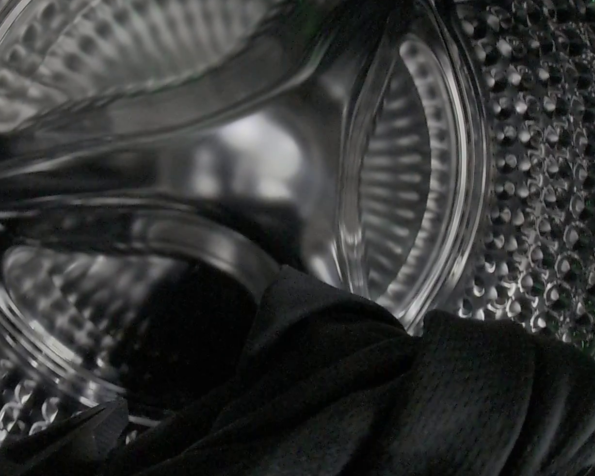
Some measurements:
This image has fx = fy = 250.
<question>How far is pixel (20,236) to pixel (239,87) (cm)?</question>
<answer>18.9</answer>
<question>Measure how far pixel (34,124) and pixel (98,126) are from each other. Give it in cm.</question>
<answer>5.4</answer>
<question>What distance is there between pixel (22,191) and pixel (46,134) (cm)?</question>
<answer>4.4</answer>
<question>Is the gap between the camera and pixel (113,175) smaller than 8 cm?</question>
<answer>no</answer>
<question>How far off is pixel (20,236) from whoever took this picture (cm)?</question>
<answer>11.4</answer>
